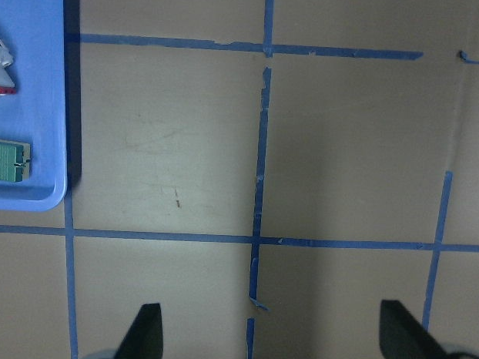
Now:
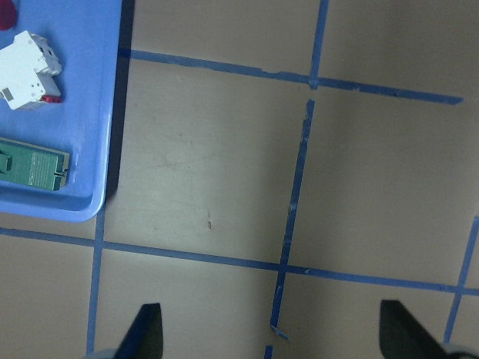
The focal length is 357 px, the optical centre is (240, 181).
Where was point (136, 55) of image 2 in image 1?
[86, 39]
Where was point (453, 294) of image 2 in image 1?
[431, 251]
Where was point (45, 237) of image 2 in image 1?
[16, 230]
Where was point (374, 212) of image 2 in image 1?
[342, 176]
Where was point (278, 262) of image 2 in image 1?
[250, 234]
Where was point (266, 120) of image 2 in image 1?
[224, 93]
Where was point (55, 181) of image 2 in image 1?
[16, 172]
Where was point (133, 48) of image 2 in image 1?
[82, 31]
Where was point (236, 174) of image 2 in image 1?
[199, 150]
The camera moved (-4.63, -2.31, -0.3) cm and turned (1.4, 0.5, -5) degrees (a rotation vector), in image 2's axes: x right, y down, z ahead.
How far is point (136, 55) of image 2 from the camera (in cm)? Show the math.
Same point in image 1: (86, 39)
Lens distortion: small
With the camera's turn undone = (86, 39) rotated by (-1.4, -0.5, 5) degrees = (96, 36)
Parallax in x = 96 - 136 = -40 px
Pixels from centre = 96 - 240 = -144 px
Depth = (focal length * move right - pixels from centre * move ahead) / parallax = (357 * (-4.63) - (-144) * (-0.3)) / (-40) = (-1652.91 - 43.2) / (-40) = -1696.11 / (-40) = 42.4 cm
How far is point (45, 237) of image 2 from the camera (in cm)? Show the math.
Same point in image 1: (16, 230)
Lens distortion: small
With the camera's turn undone = (16, 230) rotated by (-1.4, -0.5, 5) degrees = (7, 219)
Parallax in x = 7 - 45 = -38 px
Pixels from centre = 7 - 240 = -233 px
Depth = (focal length * move right - pixels from centre * move ahead) / parallax = (357 * (-4.63) - (-233) * (-0.3)) / (-38) = (-1652.91 - 69.9) / (-38) = -1722.81 / (-38) = 45.3 cm
